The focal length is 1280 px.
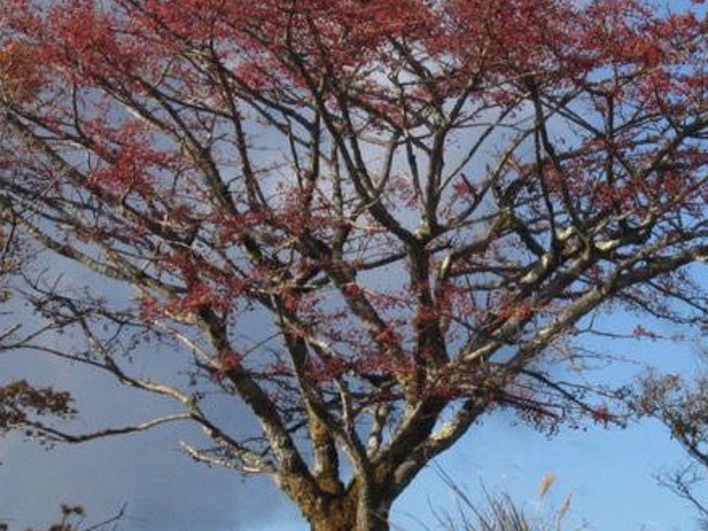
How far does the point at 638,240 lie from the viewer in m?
12.2

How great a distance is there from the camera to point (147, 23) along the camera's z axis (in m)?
12.4

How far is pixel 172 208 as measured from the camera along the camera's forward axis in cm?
1270

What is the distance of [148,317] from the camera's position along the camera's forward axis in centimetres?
1280

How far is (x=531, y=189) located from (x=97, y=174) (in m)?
4.39

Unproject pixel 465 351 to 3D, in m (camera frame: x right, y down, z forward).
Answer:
(1.04, 0.80, 11.83)

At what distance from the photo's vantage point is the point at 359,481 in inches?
462

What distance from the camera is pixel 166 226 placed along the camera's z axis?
12.7 meters

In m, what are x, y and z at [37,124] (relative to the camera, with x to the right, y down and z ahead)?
(-3.28, -1.47, 13.59)

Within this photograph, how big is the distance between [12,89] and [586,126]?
18.0 feet

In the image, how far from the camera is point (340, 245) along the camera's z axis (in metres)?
12.4

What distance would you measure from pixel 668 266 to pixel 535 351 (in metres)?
1.73

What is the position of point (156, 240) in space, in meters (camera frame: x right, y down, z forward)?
(-1.94, -0.25, 12.81)

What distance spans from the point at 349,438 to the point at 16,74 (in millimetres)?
5117

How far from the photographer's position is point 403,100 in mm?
12088

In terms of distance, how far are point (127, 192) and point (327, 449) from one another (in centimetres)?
325

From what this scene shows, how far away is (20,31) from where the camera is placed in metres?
13.3

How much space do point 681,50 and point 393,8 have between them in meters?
2.61
